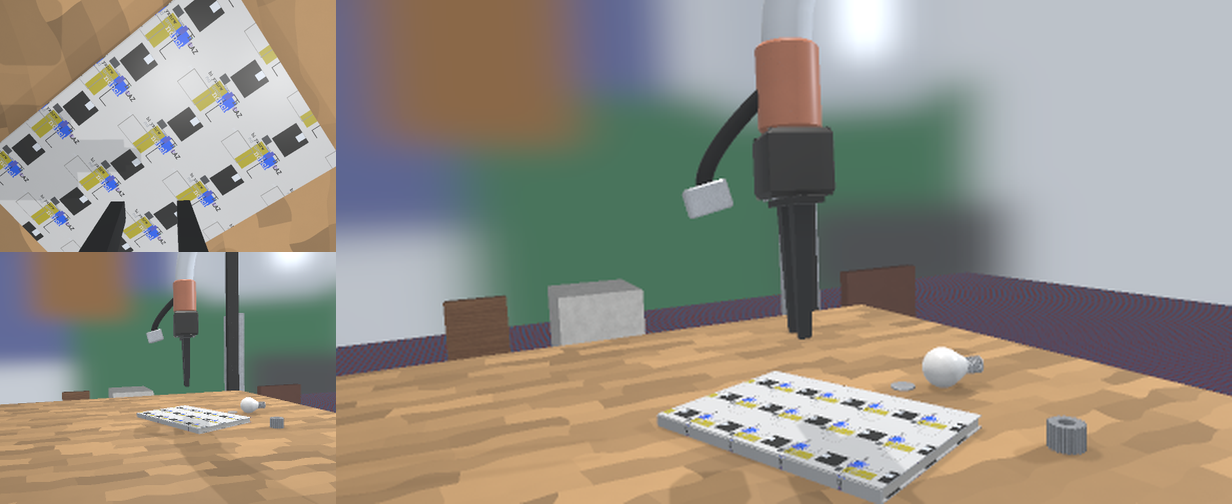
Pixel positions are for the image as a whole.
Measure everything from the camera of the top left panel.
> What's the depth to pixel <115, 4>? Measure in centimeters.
16.3 centimeters
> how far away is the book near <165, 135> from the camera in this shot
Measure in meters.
0.173 meters
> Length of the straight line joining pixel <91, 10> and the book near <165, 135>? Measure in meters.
0.095 meters
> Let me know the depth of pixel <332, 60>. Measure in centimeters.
16.6 centimeters
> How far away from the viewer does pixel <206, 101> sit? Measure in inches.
6.5 inches
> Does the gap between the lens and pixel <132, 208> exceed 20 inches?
No
